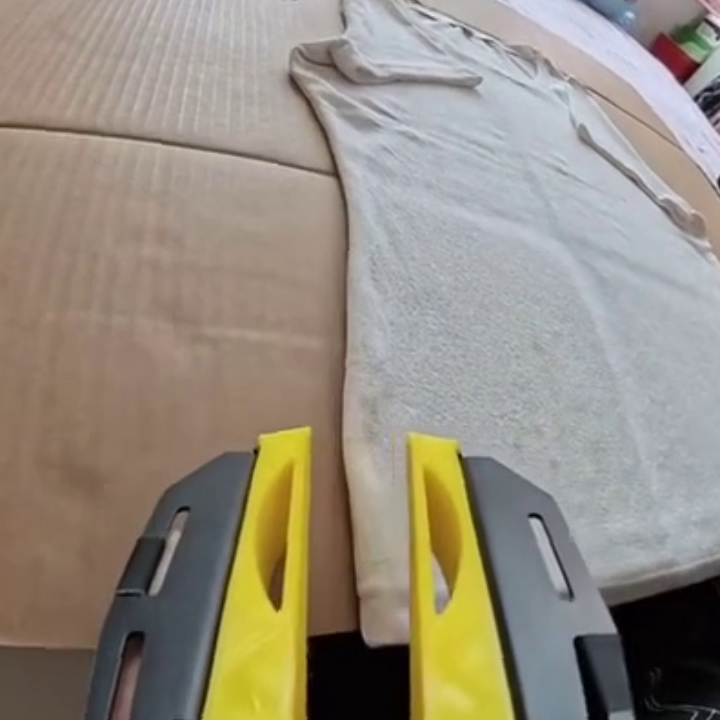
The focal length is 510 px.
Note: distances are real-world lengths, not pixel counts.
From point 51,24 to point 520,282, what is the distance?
1.946 feet

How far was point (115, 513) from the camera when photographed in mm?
241

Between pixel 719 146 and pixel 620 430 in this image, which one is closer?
pixel 620 430

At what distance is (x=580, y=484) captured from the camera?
0.387 meters

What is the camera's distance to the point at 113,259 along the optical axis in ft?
1.064

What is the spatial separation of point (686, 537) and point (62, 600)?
0.523 m

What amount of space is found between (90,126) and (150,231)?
141mm

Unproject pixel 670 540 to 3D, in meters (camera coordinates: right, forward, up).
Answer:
(0.293, 0.407, -0.159)

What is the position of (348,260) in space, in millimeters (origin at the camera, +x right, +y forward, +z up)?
(-9, 406, 79)

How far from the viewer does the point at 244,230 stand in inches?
15.21

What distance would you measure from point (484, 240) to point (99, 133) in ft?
1.218

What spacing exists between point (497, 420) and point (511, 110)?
0.611m

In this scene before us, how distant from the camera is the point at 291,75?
0.556 m

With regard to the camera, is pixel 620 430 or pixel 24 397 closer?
pixel 24 397

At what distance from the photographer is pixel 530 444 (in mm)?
383

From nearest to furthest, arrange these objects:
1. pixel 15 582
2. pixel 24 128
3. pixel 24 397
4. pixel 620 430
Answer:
pixel 15 582 → pixel 24 397 → pixel 24 128 → pixel 620 430

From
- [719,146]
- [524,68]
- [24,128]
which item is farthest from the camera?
[719,146]

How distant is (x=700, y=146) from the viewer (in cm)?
171.7

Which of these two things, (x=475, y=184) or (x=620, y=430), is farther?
(x=475, y=184)

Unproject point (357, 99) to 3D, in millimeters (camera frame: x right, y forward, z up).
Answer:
(-2, 565, 306)

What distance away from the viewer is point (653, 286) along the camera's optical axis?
65.5cm

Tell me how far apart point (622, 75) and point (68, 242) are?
2.148 metres

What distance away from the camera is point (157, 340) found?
1.001ft
